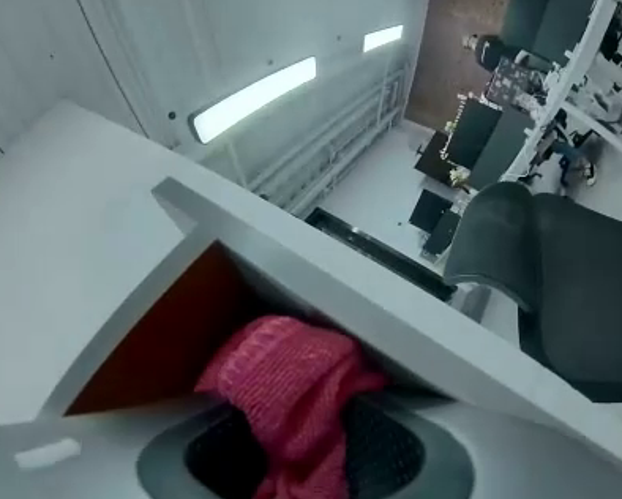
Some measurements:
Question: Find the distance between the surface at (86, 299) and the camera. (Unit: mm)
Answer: 210 mm

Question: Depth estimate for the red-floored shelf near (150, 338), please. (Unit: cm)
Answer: 7.4 cm

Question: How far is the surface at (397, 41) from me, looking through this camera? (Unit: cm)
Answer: 322.8 cm

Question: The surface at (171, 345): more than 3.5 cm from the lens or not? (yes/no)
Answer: yes

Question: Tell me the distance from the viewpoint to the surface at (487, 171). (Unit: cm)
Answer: 168.9 cm

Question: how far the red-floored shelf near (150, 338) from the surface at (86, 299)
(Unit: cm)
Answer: 24.3 cm

